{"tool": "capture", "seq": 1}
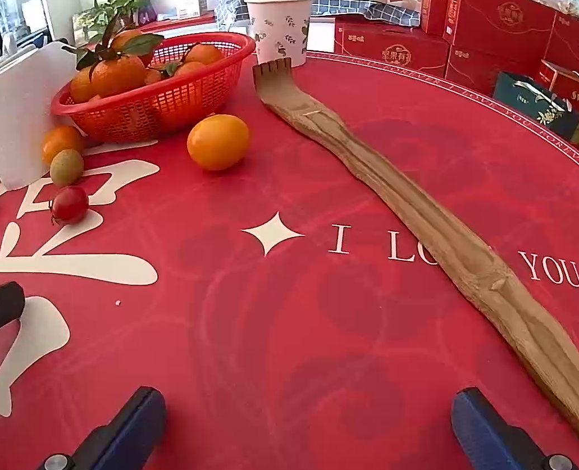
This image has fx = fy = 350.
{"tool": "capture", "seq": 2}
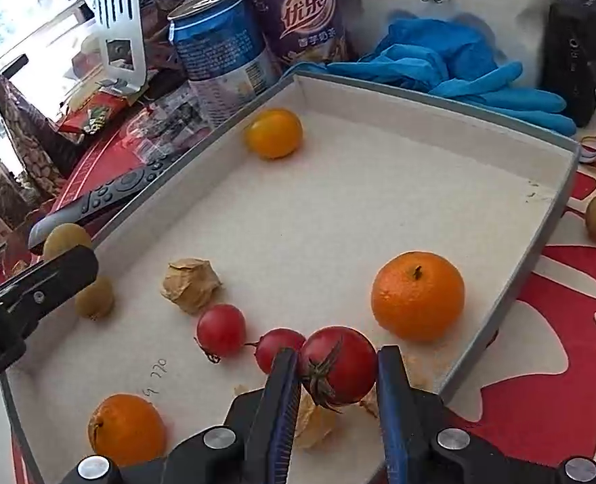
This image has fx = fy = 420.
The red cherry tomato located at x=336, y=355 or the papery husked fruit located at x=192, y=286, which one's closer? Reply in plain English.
Measured from the camera, the closer of the papery husked fruit located at x=192, y=286 and the red cherry tomato located at x=336, y=355 is the red cherry tomato.
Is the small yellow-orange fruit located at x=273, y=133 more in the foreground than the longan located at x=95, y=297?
no
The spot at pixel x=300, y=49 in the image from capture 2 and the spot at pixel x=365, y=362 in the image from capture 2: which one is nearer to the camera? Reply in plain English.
Comparing how far the spot at pixel x=300, y=49 in the image from capture 2 and the spot at pixel x=365, y=362 in the image from capture 2 are from the camera, the nearer is the spot at pixel x=365, y=362 in the image from capture 2.
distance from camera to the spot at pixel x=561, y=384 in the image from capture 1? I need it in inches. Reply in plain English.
The estimated depth of the spot at pixel x=561, y=384 in the image from capture 1 from the camera is 3.7 in.
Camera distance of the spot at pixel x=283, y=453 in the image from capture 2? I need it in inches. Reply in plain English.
The spot at pixel x=283, y=453 in the image from capture 2 sits 3.2 in from the camera.
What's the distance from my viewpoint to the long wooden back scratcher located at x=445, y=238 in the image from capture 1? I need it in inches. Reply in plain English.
The camera's distance to the long wooden back scratcher located at x=445, y=238 in the image from capture 1 comes out to 5.8 in.
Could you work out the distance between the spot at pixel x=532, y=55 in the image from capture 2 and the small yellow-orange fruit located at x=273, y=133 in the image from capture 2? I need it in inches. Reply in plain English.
The spot at pixel x=532, y=55 in the image from capture 2 and the small yellow-orange fruit located at x=273, y=133 in the image from capture 2 are 6.8 in apart.
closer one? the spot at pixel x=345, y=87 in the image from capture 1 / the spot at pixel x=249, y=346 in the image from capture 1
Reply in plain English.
Weighing the spot at pixel x=345, y=87 in the image from capture 1 against the spot at pixel x=249, y=346 in the image from capture 1 for camera distance, the nearer is the spot at pixel x=249, y=346 in the image from capture 1.
